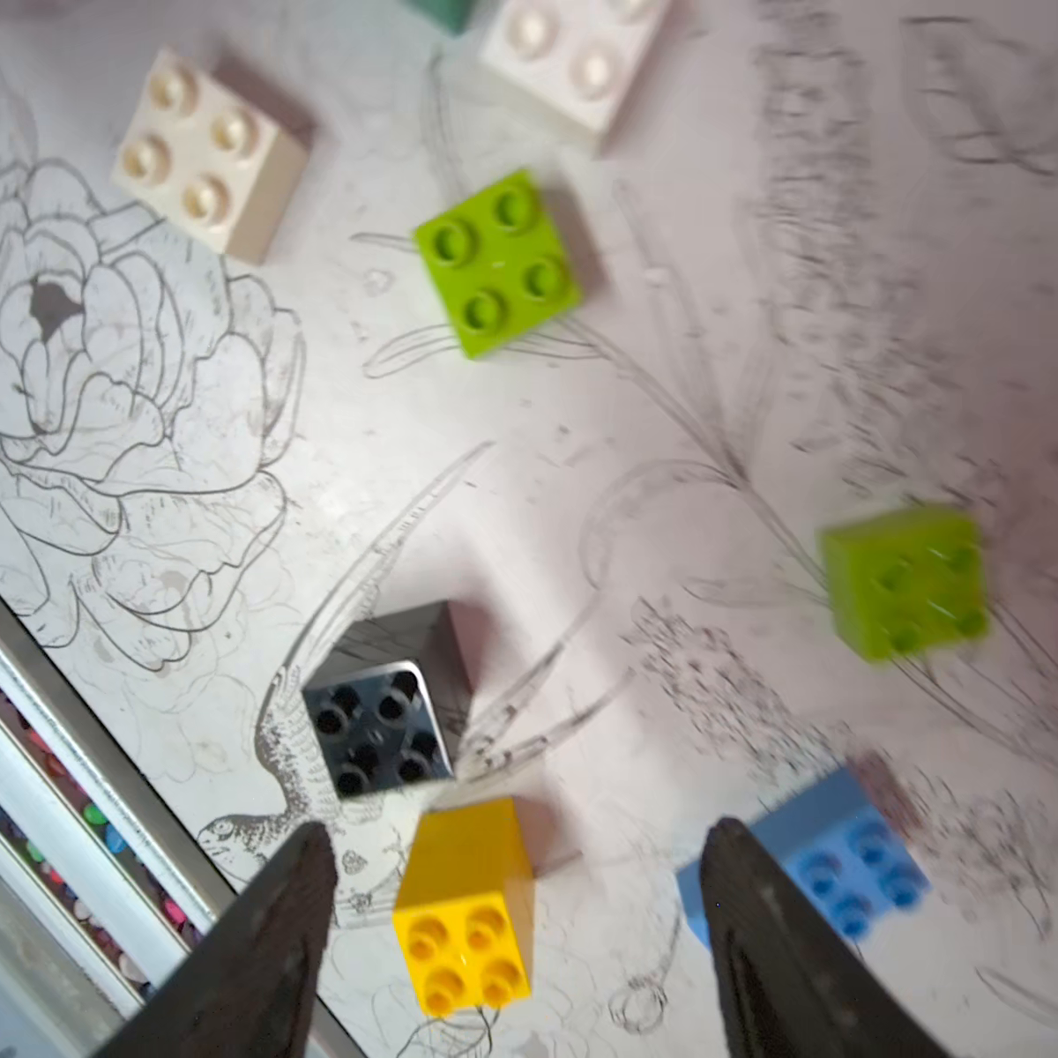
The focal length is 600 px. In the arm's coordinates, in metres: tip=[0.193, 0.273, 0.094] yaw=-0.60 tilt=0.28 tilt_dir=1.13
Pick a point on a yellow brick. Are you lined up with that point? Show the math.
Yellow brick: at (464, 897)
Where the gripper would land: (533, 638)
Error right in the image ≈ -0.018 m
Error up in the image ≈ -0.056 m
Image right, in the arm's axes = (cos(yaw), sin(yaw)) = (cos(-0.60), sin(-0.60)) = (0.825, -0.565)
Image up, in the arm's axes = (-sin(yaw), cos(yaw)) = (0.565, 0.825)
Move = error right * image right + error up * image up = -0.018 * (0.825, -0.565) + (-0.056) * (0.565, 0.825) = (-0.046, -0.036) m
New position = tip + move = (0.193, 0.273) + (-0.046, -0.036) = (0.147, 0.237) m
Distance to move = sqrt((-0.046)^2 + (-0.036)^2) = 0.058 m
Lined up (within 0.02 m)? 0.058 >= 0.02, so no
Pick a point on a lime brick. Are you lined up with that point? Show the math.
Lime brick: at (493, 251)
Where the gripper would land: (533, 638)
Error right in the image ≈ -0.011 m
Error up in the image ≈ 0.099 m
Image right, in the arm's axes = (cos(yaw), sin(yaw)) = (cos(-0.60), sin(-0.60)) = (0.825, -0.565)
Image up, in the arm's axes = (-sin(yaw), cos(yaw)) = (0.565, 0.825)
Move = error right * image right + error up * image up = -0.011 * (0.825, -0.565) + 0.099 * (0.565, 0.825) = (0.047, 0.088) m
New position = tip + move = (0.193, 0.273) + (0.047, 0.088) = (0.240, 0.361) m
Distance to move = sqrt(0.047^2 + 0.088^2) = 0.100 m
Lined up (within 0.02 m)? 0.100 >= 0.02, so no
